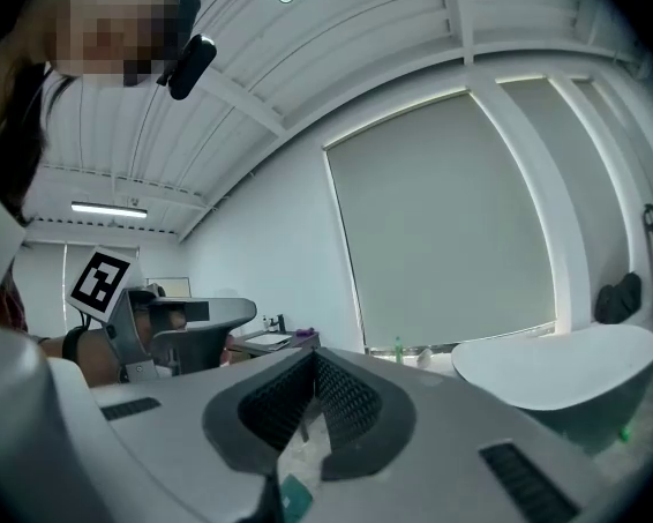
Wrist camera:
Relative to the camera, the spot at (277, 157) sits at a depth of 1.93 meters.
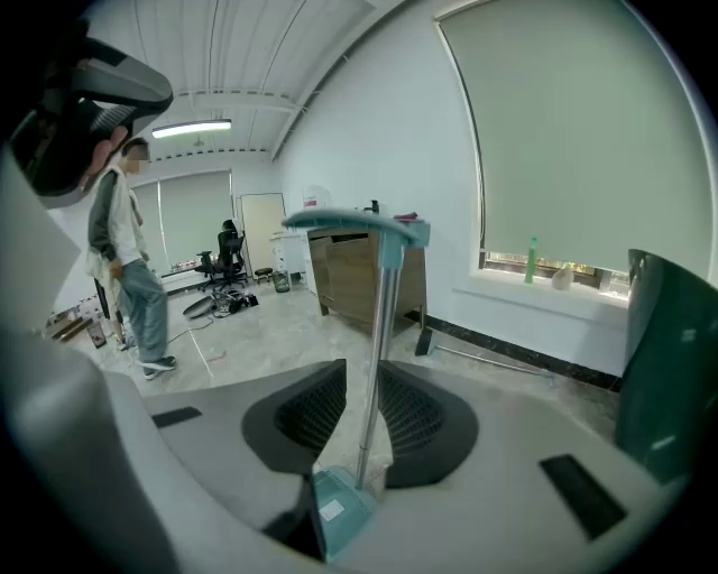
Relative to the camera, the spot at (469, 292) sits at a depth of 0.93 meters.
